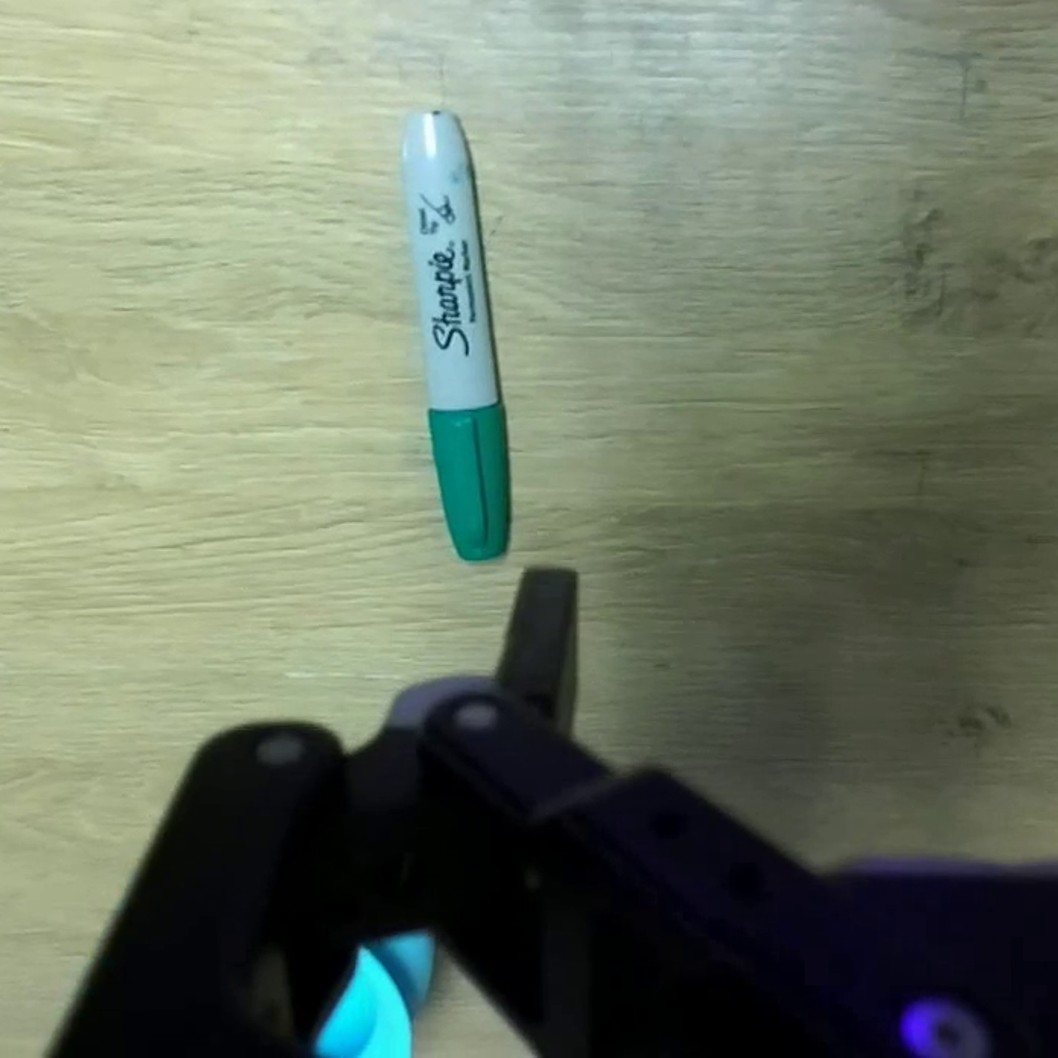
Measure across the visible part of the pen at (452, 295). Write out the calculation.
Actual size ≈ 13.9 cm
Endpoints: (433, 111), (481, 559)
Size in the image = √((481 - 433)² + (559 - 111)²) = 451 px
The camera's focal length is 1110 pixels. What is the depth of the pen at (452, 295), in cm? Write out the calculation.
Distance = focal length × actual size / size in the image = 1110 × 13.9 / 451 = 34.2 cm
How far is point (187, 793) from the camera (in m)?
0.103
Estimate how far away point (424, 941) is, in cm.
42.4
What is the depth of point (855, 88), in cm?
32.1
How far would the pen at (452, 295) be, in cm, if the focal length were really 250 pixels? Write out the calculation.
Distance = focal length × actual size / size in the image = 250 × 13.9 / 451 = 7.7 cm
